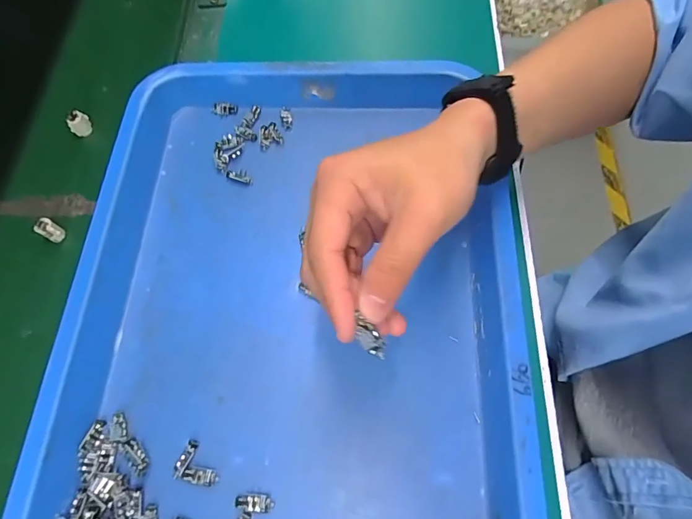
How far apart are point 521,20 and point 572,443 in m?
1.06

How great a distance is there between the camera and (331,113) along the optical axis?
43.2 centimetres

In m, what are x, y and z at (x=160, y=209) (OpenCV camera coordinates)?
(-0.170, -0.046, 0.393)

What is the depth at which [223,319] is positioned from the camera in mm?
349

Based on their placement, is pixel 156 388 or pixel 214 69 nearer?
pixel 156 388

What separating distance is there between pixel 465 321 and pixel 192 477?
0.763 ft

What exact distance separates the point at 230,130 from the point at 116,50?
198mm

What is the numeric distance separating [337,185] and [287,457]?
208 mm

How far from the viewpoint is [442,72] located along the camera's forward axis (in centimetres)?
40.0

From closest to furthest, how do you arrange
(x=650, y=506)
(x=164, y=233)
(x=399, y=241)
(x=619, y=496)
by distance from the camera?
(x=399, y=241) < (x=650, y=506) < (x=619, y=496) < (x=164, y=233)

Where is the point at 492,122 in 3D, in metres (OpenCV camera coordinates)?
(0.086, -0.080, 0.251)

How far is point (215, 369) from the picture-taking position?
338 millimetres

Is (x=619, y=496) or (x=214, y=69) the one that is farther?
(x=214, y=69)

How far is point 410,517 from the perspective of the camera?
0.969ft

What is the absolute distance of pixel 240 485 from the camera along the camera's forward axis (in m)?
0.30

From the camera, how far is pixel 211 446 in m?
0.31

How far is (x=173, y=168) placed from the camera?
41.7 cm

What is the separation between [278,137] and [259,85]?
0.183 feet

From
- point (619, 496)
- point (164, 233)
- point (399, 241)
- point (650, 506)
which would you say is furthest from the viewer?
point (164, 233)

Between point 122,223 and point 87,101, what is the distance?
177 millimetres

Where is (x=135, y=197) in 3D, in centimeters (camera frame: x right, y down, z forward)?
(-19.7, -5.8, 40.1)

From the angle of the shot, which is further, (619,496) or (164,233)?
(164,233)

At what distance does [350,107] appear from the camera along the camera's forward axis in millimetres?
430
